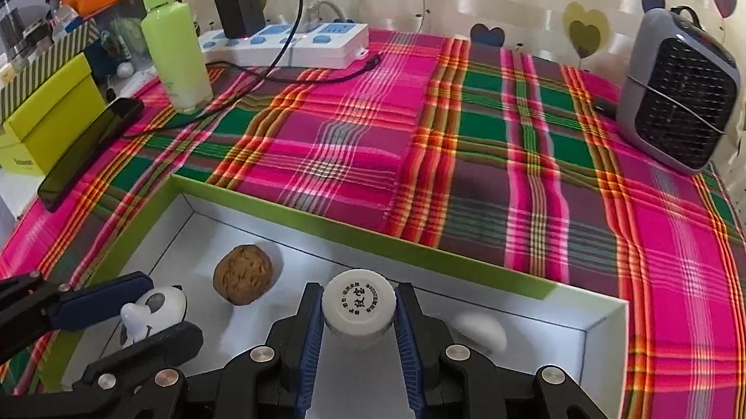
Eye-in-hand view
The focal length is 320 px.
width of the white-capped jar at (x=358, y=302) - 26 mm
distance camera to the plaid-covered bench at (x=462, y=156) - 200 mm
